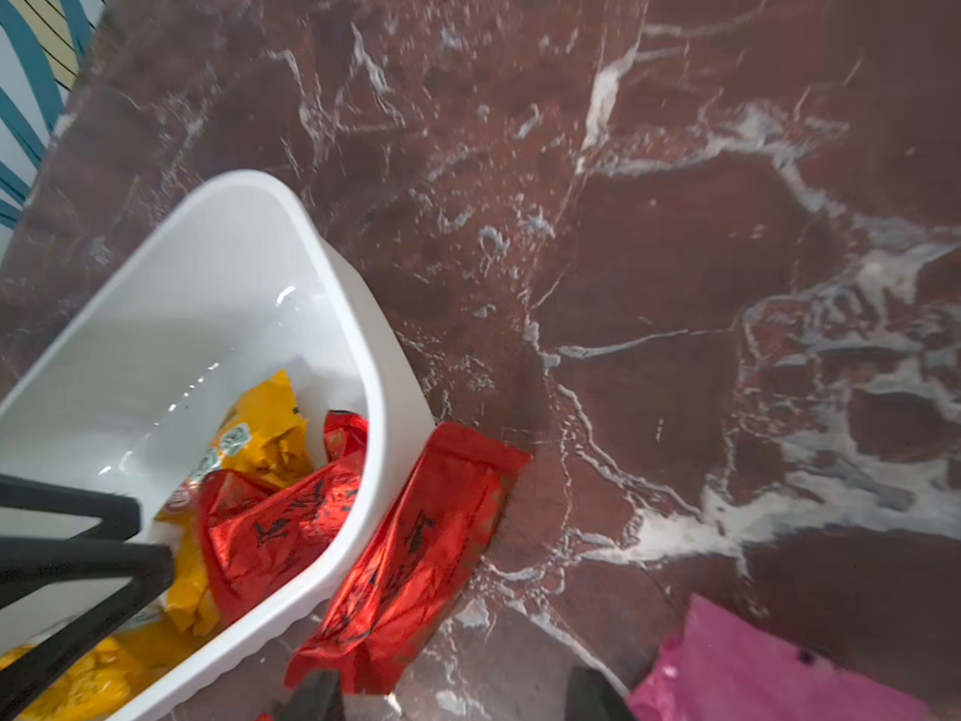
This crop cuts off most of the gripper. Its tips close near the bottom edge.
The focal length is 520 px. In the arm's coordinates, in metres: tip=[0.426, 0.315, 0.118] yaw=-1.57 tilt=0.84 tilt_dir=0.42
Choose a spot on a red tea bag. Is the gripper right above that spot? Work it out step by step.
Red tea bag: pixel (420, 553)
Where the gripper would land: (570, 633)
Gap right in the image ~ -0.043 m
Gap up in the image ~ 0.025 m
Image right, in the arm's axes = (cos(yaw), sin(yaw)) = (cos(-1.57), sin(-1.57)) = (0.001, -1.000)
Image up, in the arm's axes = (-sin(yaw), cos(yaw)) = (1.000, 0.001)
Move = gap right * image right + gap up * image up = -0.043 * (0.001, -1.000) + 0.025 * (1.000, 0.001) = (0.025, 0.043) m
New position = tip + move = (0.426, 0.315) + (0.025, 0.043) = (0.451, 0.358) m
Distance to move = sqrt(0.025**2 + 0.043**2) = 0.050 m
Lined up (within 0.02 m)? 0.050 >= 0.02, so no
